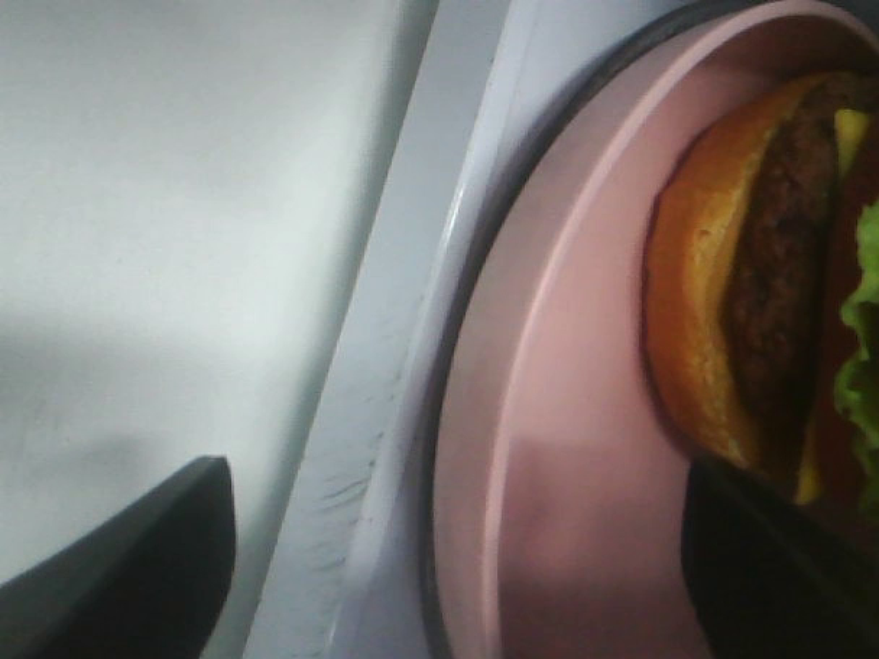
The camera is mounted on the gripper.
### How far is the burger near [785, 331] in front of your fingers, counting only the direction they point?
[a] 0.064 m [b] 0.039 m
b

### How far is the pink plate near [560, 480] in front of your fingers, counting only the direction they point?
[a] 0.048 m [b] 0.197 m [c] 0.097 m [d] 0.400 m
a

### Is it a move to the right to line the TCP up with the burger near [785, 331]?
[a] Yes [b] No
a

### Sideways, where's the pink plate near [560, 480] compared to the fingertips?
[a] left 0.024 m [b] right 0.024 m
b

